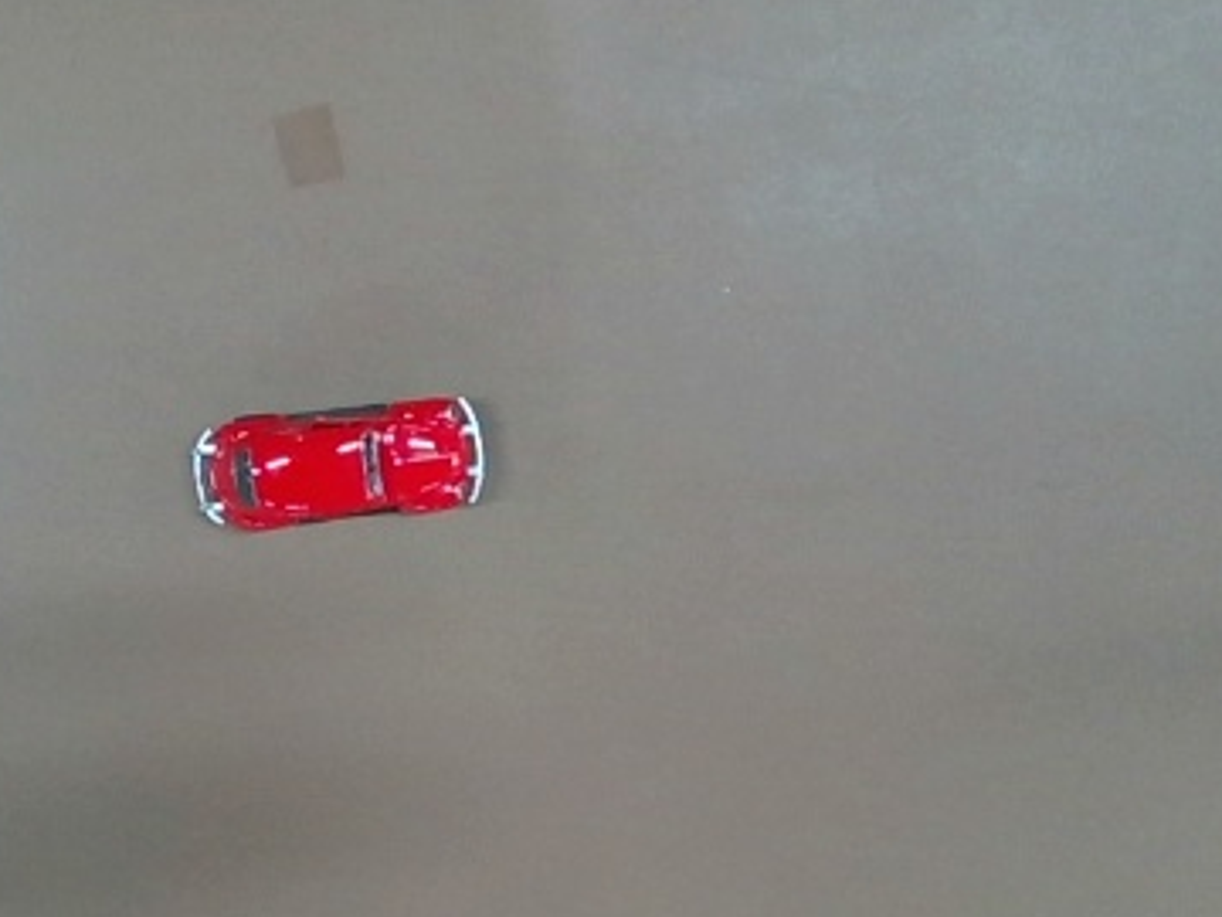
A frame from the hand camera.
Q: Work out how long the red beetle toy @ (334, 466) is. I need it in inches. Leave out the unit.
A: 4.7
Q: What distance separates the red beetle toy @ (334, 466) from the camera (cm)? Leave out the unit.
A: 52.2
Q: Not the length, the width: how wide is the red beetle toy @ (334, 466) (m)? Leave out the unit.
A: 0.042
